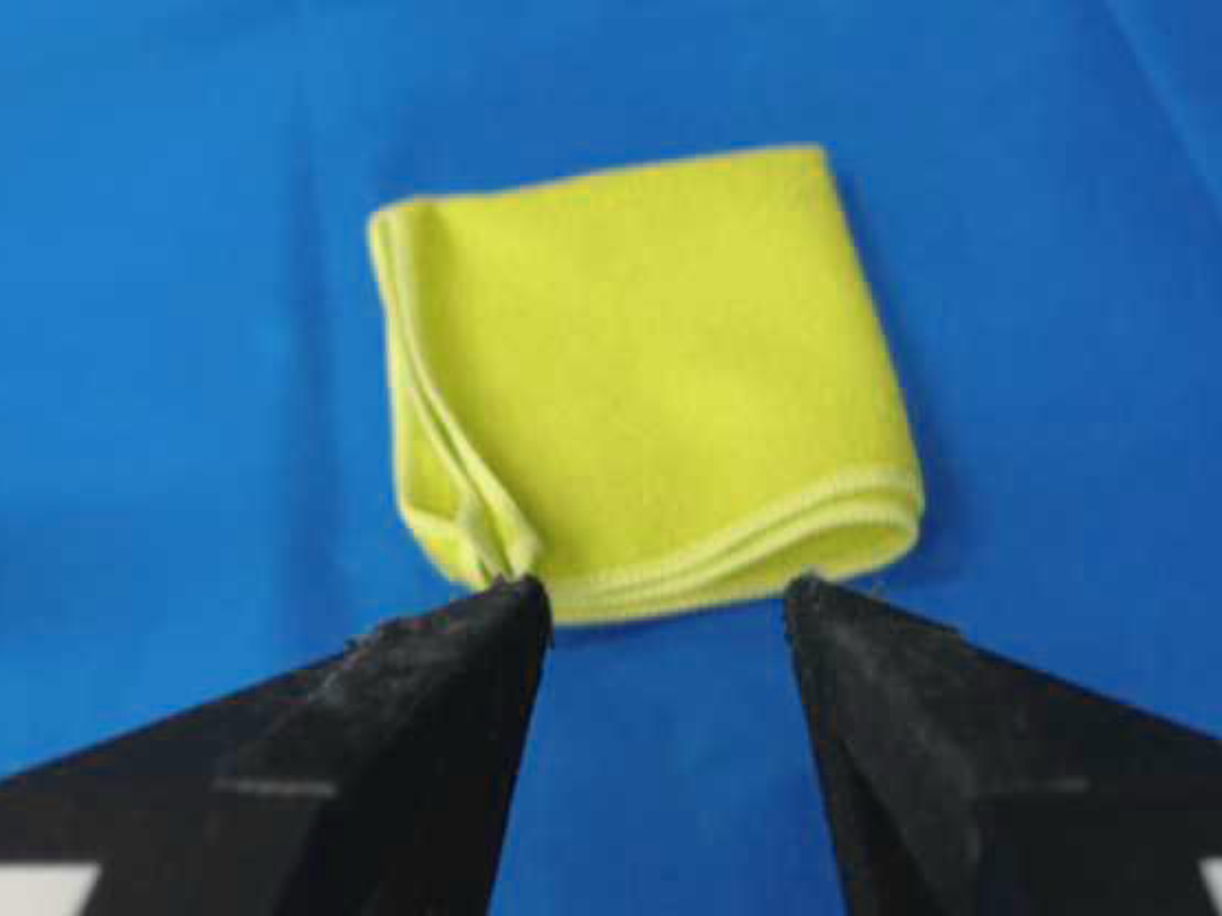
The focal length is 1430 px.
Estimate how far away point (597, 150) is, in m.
0.462
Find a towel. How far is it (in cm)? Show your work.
Pixel: (641, 375)
Endpoints: (393, 429), (887, 356)
Apparent span = sqrt((887 - 393)^2 + (429 - 356)^2) = 499 px
Physical span ≈ 13.8 cm
Depth = focal length * physical span / apparent span = 1430 * 13.8 / 499 = 39.5 cm
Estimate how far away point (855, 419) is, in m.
0.376
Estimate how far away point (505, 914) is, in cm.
32.6
